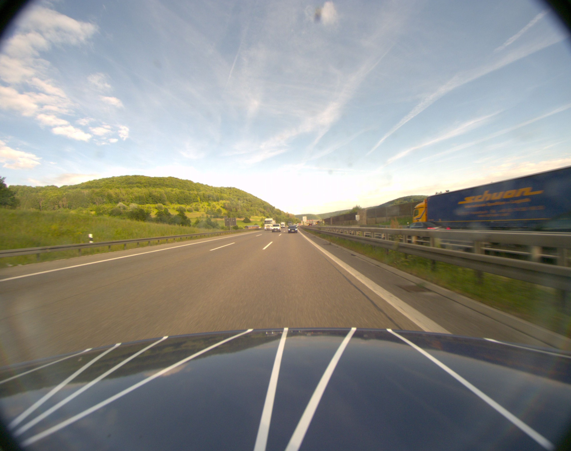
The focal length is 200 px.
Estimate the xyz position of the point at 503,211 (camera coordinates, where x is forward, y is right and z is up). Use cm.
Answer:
(1359, 1473, 112)

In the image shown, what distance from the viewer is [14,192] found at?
42.0 m

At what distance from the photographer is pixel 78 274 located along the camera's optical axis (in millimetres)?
7498

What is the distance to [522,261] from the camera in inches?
171

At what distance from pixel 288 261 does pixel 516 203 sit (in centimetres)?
1544

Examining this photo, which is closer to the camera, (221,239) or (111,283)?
(111,283)

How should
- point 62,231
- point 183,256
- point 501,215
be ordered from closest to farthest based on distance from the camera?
point 183,256 < point 501,215 < point 62,231

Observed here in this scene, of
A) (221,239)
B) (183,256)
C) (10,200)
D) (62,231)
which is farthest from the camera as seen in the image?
(10,200)

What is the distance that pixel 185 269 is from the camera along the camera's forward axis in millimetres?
8004

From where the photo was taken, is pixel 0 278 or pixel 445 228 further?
pixel 445 228

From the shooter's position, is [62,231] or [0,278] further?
[62,231]

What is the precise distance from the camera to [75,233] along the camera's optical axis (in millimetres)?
16632

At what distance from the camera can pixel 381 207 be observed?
57.8 meters

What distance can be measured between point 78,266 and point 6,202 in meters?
49.9

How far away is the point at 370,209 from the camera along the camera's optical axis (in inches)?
2485

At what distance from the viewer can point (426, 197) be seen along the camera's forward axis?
1906 inches

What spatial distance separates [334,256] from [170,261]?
8.27 meters

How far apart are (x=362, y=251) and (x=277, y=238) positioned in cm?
1632

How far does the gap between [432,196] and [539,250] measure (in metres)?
44.4

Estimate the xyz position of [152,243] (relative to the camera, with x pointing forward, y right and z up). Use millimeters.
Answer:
(19915, -13362, -1598)

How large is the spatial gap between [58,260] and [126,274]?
310 inches

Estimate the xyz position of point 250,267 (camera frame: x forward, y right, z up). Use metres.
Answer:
(7.93, -1.43, -1.59)

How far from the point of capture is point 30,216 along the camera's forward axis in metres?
16.4
